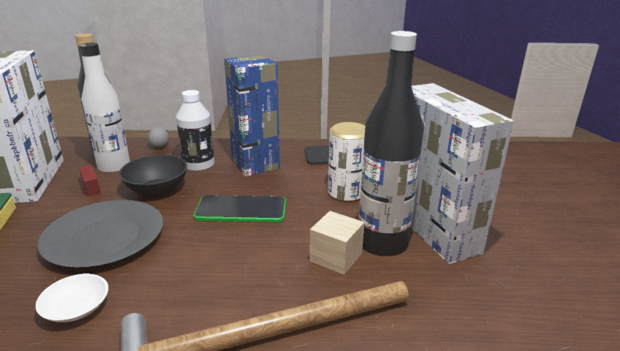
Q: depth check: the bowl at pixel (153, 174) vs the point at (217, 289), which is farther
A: The bowl at pixel (153, 174).
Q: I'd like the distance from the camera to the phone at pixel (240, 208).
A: 75.2cm.
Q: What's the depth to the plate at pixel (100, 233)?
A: 69.4cm.
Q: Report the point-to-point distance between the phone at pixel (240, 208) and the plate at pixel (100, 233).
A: 21.2cm.
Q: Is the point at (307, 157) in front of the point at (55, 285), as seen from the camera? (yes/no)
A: No.
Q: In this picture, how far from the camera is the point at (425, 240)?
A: 69.0cm.
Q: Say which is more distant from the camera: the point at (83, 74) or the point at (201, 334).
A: The point at (83, 74).
